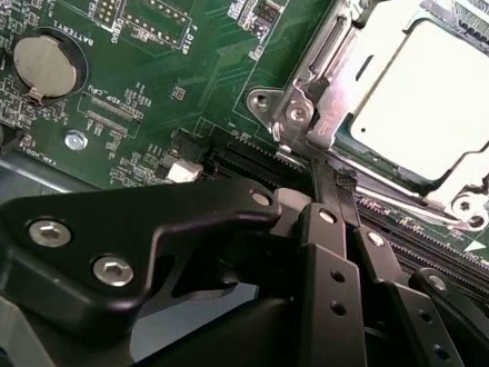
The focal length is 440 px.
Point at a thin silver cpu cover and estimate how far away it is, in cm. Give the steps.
Pixel: (430, 111)
Edge pixels: (400, 164), (475, 47)
Apparent size = sqrt((475 - 400)^2 + (164 - 47)^2) = 139 px
Real size: about 4.2 cm
Depth = focal length * real size / apparent size = 440 * 4.2 / 139 = 13.3 cm
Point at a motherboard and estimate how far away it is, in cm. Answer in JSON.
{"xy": [482, 106], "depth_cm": 13.9}
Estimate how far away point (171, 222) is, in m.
0.088
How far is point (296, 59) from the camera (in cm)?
14.1
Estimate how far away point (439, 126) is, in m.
0.143
